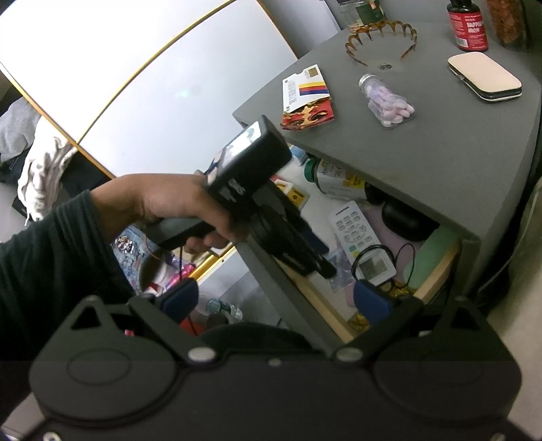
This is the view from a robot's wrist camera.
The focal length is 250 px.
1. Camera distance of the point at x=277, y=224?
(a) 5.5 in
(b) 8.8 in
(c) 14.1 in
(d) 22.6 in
(b)
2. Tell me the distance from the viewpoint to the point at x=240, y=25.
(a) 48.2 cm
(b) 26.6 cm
(a)
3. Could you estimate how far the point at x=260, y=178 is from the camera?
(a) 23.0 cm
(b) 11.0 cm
(a)
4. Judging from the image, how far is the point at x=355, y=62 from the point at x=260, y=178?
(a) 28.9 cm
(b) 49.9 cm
(a)
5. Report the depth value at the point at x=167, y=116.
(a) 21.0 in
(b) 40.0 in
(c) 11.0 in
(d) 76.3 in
(a)
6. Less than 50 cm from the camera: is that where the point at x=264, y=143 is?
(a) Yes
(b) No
(a)
